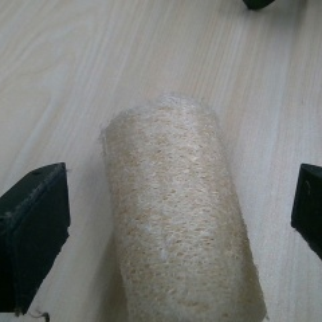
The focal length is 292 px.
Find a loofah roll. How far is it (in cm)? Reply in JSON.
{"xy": [180, 221], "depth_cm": 9.0}
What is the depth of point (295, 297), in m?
0.13
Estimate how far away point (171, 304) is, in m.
0.08
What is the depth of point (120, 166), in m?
0.10
